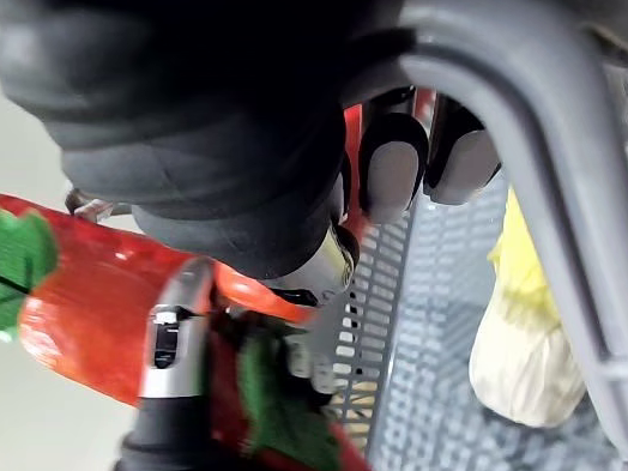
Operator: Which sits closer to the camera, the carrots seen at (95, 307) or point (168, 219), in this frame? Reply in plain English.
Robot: Comparing how far the carrots seen at (95, 307) and point (168, 219) are from the camera, the nearer is point (168, 219).
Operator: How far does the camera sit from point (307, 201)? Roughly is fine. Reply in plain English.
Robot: The camera sees point (307, 201) at a depth of 7 centimeters.
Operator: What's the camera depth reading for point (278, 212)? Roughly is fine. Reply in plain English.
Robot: Point (278, 212) is at a depth of 7 centimeters.
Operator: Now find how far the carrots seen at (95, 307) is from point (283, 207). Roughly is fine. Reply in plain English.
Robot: Between point (283, 207) and the carrots seen at (95, 307), the distance is 15 centimeters.
